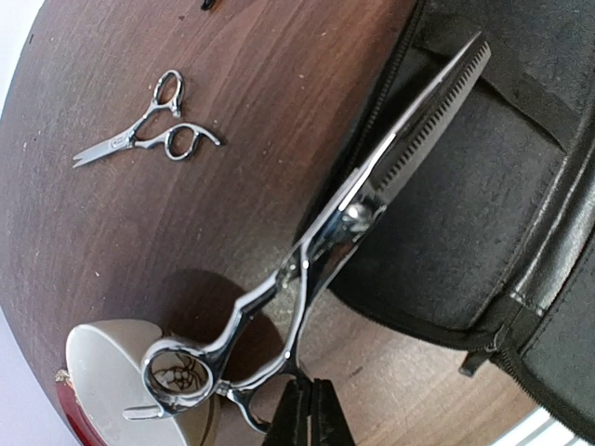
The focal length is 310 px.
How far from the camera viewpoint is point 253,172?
16.4 cm

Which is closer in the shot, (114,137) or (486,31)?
(486,31)

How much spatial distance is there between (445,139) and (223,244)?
0.130m

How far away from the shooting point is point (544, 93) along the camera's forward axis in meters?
0.101

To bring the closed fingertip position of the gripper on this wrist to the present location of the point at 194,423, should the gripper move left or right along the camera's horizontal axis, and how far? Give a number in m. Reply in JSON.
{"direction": "left", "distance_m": 0.062}

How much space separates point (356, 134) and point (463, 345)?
107 millimetres

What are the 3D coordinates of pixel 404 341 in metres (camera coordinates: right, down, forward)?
(0.050, 0.055, 0.146)

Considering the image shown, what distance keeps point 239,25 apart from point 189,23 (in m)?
0.045

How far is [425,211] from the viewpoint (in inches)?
5.15

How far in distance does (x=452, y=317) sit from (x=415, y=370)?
38mm

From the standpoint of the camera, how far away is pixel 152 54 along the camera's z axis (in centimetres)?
18.5

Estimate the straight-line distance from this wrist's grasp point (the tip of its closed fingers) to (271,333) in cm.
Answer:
8.1

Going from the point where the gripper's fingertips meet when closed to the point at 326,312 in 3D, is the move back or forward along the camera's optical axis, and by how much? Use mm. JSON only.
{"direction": "forward", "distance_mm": 66}

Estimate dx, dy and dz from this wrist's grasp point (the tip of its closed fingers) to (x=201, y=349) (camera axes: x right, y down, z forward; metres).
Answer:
(-0.039, -0.010, 0.012)

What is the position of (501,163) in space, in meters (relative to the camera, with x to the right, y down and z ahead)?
(0.085, -0.030, 0.116)

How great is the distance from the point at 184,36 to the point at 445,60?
16.5 cm

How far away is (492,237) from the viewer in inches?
4.71

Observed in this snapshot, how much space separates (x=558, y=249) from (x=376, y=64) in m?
0.121

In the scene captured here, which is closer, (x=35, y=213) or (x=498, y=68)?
(x=498, y=68)

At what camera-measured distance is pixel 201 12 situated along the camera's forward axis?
0.167 m

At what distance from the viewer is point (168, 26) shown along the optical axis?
0.178 meters

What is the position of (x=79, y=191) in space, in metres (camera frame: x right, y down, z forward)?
(-0.202, -0.036, 0.229)

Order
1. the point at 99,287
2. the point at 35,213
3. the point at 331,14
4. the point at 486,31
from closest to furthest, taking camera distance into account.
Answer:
the point at 486,31, the point at 331,14, the point at 99,287, the point at 35,213

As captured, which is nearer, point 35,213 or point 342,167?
point 342,167

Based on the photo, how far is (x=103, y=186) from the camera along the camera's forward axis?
214 mm

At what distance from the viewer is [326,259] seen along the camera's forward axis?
94 mm

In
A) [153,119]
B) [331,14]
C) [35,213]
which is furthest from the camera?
[35,213]
